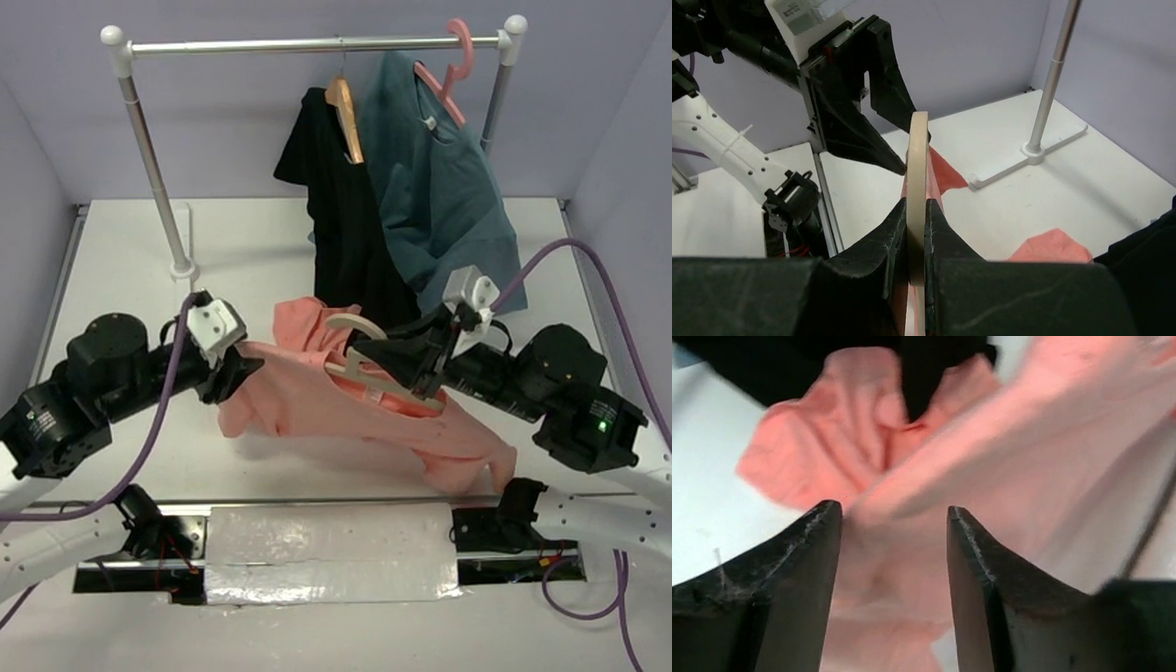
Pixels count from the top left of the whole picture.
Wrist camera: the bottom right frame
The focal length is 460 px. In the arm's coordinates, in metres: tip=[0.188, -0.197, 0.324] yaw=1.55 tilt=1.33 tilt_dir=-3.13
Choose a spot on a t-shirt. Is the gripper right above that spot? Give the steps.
T-shirt: at (1025, 436)
Going straight down, the gripper lands at: (891, 513)
Gap right in the picture ~ 0.046 m
Gap up in the picture ~ 0.027 m
Picture right, in the arm's axes = (cos(yaw), sin(yaw)) = (cos(1.55), sin(1.55)) = (0.021, 1.000)
Picture up, in the arm's axes = (-sin(yaw), cos(yaw)) = (-1.000, 0.021)
Move = gap right * picture right + gap up * picture up = 0.046 * (0.021, 1.000) + 0.027 * (-1.000, 0.021) = (-0.026, 0.047) m
Target = tip + move = (0.188, -0.197) + (-0.026, 0.047) = (0.162, -0.150) m
Distance to move = sqrt((-0.026)**2 + 0.047**2) = 0.054 m
Lined up (within 0.02 m)? 0.054 >= 0.02, so no
